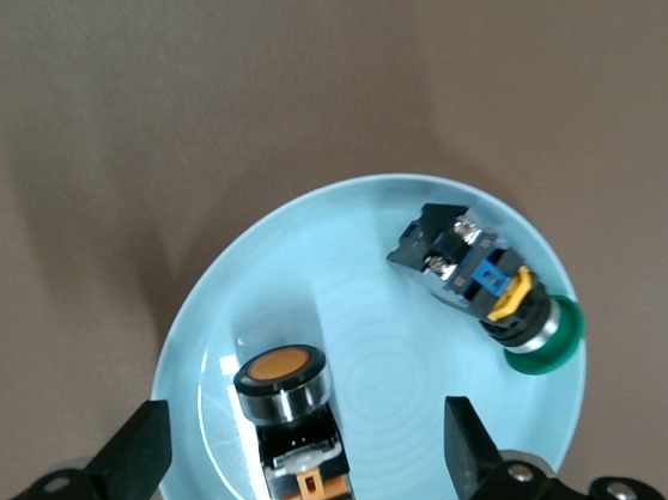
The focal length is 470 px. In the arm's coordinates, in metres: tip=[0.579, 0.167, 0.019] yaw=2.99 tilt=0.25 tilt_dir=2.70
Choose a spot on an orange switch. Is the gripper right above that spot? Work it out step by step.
Orange switch: pixel (292, 408)
Spot straight below the gripper: (309, 407)
Offset right in the image ≈ -0.006 m
Offset up in the image ≈ 0.002 m
Image right, in the arm's axes = (cos(yaw), sin(yaw)) = (cos(2.99), sin(2.99)) = (-0.989, 0.151)
Image up, in the arm's axes = (-sin(yaw), cos(yaw)) = (-0.151, -0.989)
Move = offset right × image right + offset up × image up = -0.006 × (-0.989, 0.151) + 0.002 × (-0.151, -0.989) = (0.006, -0.003) m
Target = tip + move = (0.579, 0.167) + (0.006, -0.003) = (0.585, 0.164) m
Length of the move = √(0.006² + (-0.003)²) = 0.007 m
Lined up (within 0.02 m)? 0.007 < 0.02, so yes
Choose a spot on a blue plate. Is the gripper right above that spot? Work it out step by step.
Blue plate: pixel (360, 288)
Spot straight below the gripper: (309, 407)
Offset right in the image ≈ 0.028 m
Offset up in the image ≈ 0.033 m
Image right, in the arm's axes = (cos(yaw), sin(yaw)) = (cos(2.99), sin(2.99)) = (-0.989, 0.151)
Image up, in the arm's axes = (-sin(yaw), cos(yaw)) = (-0.151, -0.989)
Move = offset right × image right + offset up × image up = 0.028 × (-0.989, 0.151) + 0.033 × (-0.151, -0.989) = (-0.033, -0.028) m
Target = tip + move = (0.579, 0.167) + (-0.033, -0.028) = (0.546, 0.139) m
Length of the move = √((-0.033)² + (-0.028)²) = 0.043 m
Lined up (within 0.02 m)? 0.043 ≥ 0.02, so no
